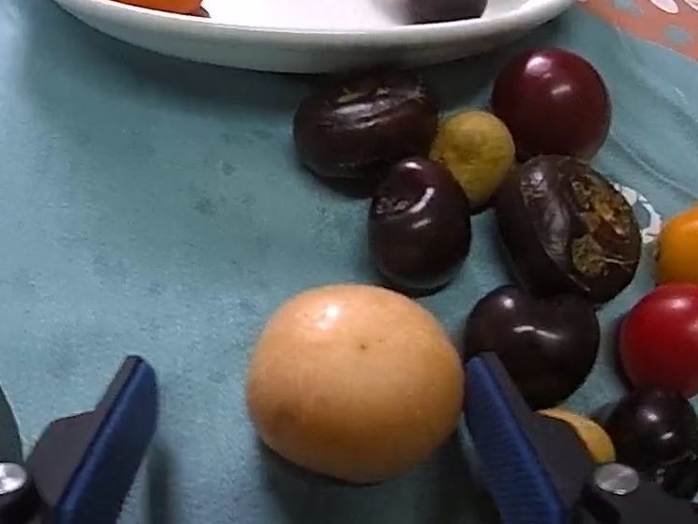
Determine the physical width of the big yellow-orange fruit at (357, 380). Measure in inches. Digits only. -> 1.6
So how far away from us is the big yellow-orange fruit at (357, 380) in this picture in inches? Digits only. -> 3.8
